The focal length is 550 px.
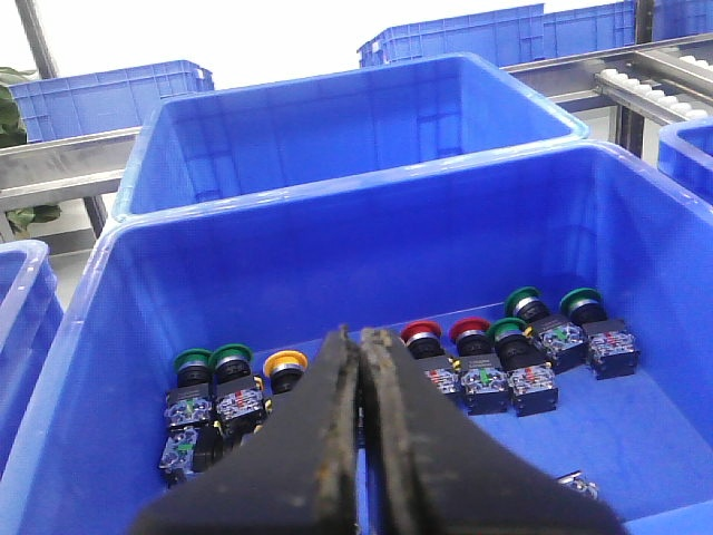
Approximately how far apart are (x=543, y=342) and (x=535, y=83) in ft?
2.398

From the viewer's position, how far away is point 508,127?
59.0 centimetres

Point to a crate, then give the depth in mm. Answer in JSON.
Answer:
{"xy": [135, 336], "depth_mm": 416}

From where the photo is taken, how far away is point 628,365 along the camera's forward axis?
447 mm

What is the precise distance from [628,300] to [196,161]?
511 millimetres

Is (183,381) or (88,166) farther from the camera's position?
(88,166)

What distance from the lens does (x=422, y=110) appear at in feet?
2.331

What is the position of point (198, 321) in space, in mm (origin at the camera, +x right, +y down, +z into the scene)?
(-136, 66, 475)

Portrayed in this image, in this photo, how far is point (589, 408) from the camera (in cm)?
42.9

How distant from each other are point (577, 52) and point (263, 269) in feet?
4.075

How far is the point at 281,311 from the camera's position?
48.6cm

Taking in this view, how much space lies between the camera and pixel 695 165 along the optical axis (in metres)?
0.474

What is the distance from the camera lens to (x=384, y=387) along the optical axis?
0.088 m

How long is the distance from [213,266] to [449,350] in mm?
214

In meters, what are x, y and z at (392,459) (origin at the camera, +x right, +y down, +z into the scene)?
(0.005, 0.027, 0.071)

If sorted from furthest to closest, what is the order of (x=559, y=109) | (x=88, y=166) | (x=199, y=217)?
(x=88, y=166) → (x=559, y=109) → (x=199, y=217)

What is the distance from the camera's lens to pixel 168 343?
47.3 cm

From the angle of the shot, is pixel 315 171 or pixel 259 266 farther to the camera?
pixel 315 171
